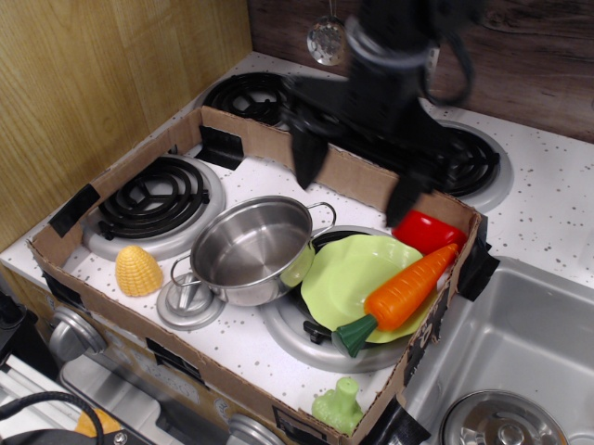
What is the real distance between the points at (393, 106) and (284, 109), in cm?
7.2
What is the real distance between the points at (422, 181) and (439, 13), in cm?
8.9
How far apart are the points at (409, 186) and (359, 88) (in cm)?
5.9
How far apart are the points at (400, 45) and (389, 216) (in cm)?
10.8
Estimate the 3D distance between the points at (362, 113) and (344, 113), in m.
0.01
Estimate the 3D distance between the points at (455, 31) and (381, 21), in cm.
3.2
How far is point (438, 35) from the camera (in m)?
0.23
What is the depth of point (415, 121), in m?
0.29
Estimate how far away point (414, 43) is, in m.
0.24
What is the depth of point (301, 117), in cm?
30.7
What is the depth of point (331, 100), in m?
0.30
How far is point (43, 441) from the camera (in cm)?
27.2
